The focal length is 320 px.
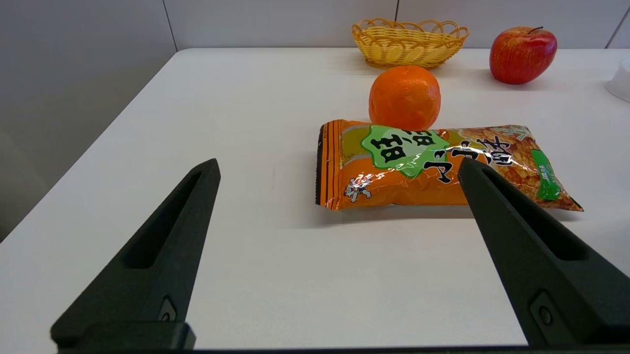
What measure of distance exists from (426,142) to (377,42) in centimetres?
27.3

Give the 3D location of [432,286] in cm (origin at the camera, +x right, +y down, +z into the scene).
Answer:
(7.9, 7.4, 22.2)

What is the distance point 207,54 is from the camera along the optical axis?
1.858 feet

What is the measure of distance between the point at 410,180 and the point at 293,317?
0.135 m

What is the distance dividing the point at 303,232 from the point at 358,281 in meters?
0.061

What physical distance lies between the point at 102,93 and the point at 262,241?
0.607 m

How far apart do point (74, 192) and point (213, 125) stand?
0.157 metres

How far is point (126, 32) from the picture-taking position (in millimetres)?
569

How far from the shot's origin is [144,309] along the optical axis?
0.063 metres

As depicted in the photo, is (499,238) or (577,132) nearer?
(499,238)

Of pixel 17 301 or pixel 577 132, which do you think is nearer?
pixel 17 301

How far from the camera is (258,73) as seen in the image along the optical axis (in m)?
0.502

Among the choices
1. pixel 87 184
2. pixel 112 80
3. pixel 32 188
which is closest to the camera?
pixel 87 184

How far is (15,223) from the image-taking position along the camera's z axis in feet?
3.246

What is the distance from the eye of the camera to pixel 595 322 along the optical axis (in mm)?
61

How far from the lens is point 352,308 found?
210 millimetres

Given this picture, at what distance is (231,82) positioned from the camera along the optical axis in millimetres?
475

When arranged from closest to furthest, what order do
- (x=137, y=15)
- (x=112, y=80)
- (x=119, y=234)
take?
1. (x=119, y=234)
2. (x=137, y=15)
3. (x=112, y=80)

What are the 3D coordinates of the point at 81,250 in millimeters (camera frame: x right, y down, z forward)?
(-185, 54, 244)

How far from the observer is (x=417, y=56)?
47.9 centimetres

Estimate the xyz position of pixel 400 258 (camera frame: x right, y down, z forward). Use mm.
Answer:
(61, 58, 240)

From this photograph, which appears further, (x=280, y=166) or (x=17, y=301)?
(x=280, y=166)

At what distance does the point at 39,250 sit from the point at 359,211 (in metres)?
0.255
